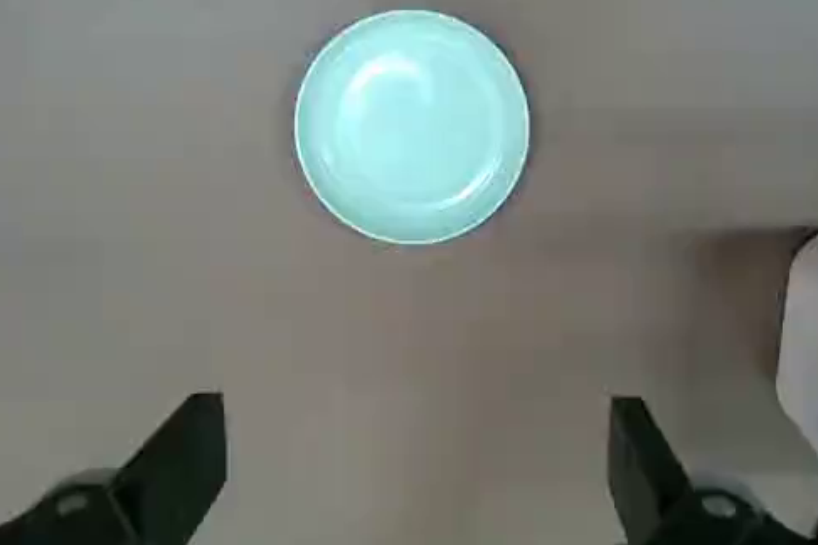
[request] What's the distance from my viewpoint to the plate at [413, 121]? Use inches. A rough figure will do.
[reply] 22 in
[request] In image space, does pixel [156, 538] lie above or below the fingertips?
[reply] below
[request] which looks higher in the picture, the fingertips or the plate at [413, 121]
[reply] the plate at [413, 121]
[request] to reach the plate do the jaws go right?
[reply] no
